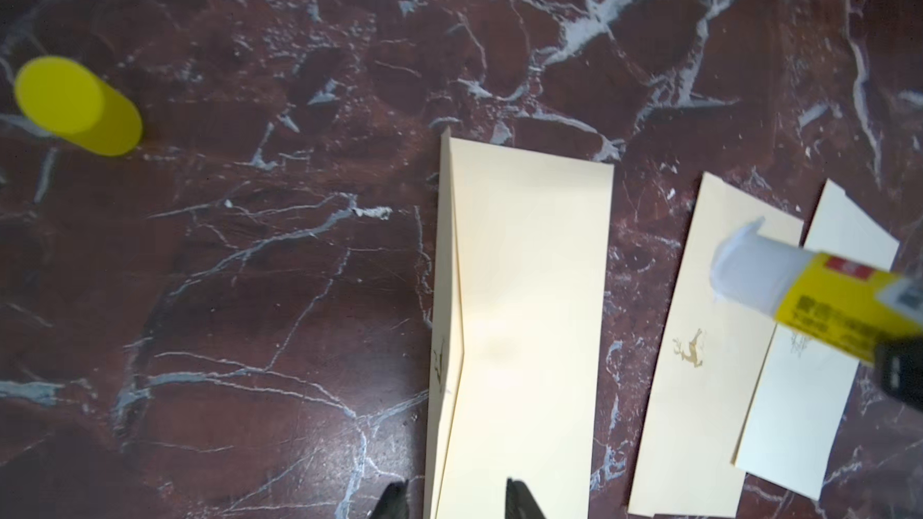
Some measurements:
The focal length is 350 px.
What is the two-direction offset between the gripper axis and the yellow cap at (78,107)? Left: 135 millimetres; up: 89 millimetres
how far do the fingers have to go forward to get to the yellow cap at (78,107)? 79 millimetres
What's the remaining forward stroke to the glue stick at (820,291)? 33 millimetres
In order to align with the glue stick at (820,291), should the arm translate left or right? Right
